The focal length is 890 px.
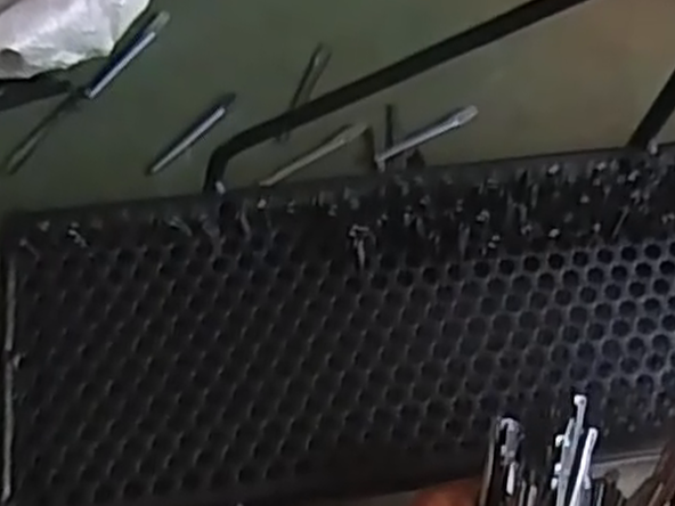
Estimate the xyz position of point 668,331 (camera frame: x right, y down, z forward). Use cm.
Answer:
(15.1, 3.6, 39.5)

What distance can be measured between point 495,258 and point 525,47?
0.565ft

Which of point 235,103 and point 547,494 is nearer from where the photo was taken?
point 547,494

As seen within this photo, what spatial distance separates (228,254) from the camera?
1.378ft

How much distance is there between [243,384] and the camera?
0.398m

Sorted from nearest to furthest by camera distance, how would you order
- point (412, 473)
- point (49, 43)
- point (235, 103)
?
point (412, 473), point (49, 43), point (235, 103)

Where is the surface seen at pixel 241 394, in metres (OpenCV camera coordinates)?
(-0.042, 0.063, 0.396)

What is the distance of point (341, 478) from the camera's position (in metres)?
0.381

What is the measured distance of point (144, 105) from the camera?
51.9cm

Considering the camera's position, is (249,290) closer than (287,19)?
Yes

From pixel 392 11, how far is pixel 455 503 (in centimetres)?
31.7

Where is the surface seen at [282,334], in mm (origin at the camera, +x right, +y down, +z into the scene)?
(-25, 37, 407)

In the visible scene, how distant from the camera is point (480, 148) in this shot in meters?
0.497

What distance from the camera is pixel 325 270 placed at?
0.413m

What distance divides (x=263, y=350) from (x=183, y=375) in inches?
1.45

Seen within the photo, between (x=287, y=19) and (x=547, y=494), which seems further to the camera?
(x=287, y=19)

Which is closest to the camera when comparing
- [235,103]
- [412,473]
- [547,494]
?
[547,494]

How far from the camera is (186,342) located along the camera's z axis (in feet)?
1.336

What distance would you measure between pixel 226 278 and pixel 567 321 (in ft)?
0.517

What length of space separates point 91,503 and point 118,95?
0.791 ft

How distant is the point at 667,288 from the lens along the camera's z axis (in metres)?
0.403

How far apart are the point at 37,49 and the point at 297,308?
18.8 cm

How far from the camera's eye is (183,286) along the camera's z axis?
0.416m
